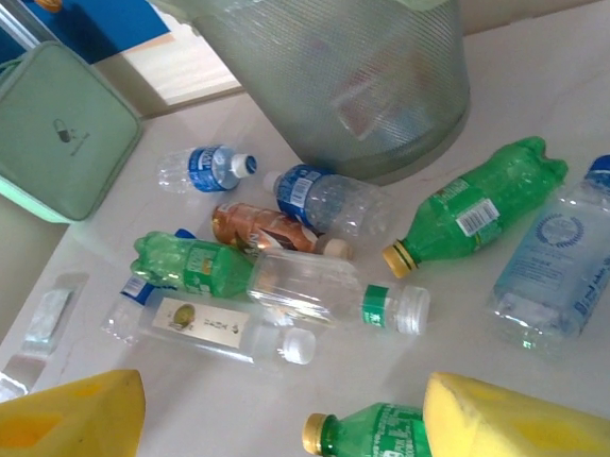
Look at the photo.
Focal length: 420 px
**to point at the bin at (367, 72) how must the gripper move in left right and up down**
Right: 7.0 cm, up: 4.3 cm.

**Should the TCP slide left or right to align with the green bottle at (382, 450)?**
Right.

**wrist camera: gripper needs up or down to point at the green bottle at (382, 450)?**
Down.

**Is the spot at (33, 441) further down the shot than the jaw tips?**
Yes.

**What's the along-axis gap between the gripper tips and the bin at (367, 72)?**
About 30.5 cm.

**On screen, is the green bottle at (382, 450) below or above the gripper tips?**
Below.

